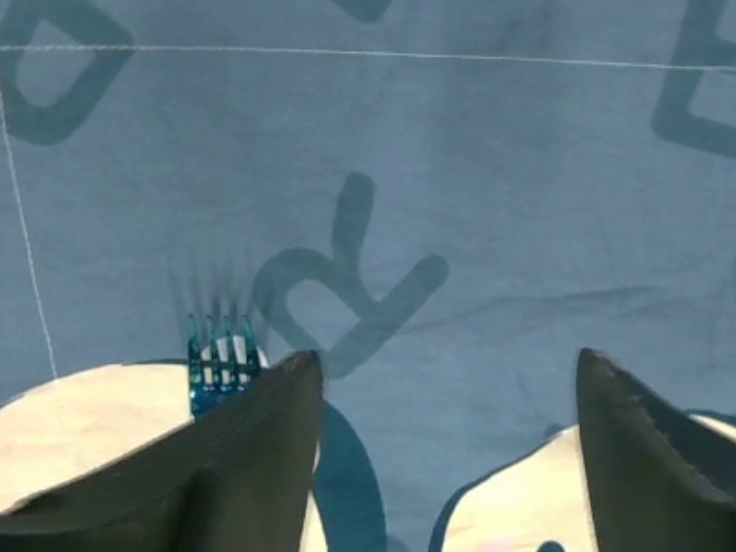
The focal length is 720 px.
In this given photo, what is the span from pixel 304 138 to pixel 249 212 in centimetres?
2.8

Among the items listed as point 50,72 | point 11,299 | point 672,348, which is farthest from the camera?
point 672,348

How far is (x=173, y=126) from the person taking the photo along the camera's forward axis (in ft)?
0.694

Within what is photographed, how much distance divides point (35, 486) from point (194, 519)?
0.195 metres

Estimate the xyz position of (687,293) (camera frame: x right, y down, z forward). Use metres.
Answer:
(0.112, 0.006, 0.243)

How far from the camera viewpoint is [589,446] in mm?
129

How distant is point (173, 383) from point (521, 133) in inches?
5.37

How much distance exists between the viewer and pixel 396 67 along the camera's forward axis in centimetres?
21.1

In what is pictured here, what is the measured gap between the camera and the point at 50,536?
0.053 metres

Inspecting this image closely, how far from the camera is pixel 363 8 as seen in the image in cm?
20.5

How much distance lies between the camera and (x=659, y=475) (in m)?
0.084

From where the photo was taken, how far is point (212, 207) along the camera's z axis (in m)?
0.220

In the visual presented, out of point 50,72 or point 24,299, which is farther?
point 24,299

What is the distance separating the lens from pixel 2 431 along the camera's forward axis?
0.239 meters

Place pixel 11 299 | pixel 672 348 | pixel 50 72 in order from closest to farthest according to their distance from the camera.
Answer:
pixel 50 72, pixel 11 299, pixel 672 348

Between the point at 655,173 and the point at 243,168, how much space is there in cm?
13.1

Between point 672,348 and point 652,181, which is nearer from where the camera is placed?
point 652,181

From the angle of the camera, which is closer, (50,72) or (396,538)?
(50,72)

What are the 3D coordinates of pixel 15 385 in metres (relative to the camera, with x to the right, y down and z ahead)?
(-0.109, 0.034, 0.234)

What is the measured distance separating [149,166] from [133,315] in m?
0.047

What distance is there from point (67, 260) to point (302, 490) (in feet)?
0.416

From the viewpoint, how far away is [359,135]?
0.711ft

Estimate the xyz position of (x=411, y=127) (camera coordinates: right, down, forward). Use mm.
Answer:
(13, -45, 217)
